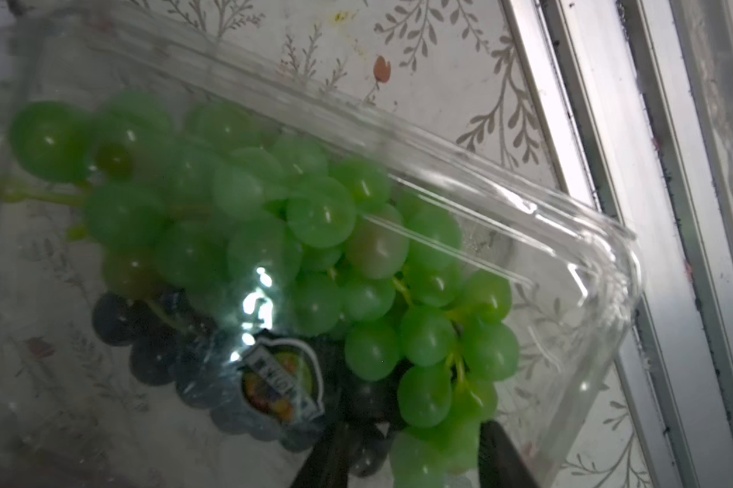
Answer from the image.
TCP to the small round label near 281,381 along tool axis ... 2.5 cm.
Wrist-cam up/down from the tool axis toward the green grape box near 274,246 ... Up.
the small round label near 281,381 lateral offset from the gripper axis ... 4.0 cm to the left.
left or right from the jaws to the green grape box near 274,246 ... Left.
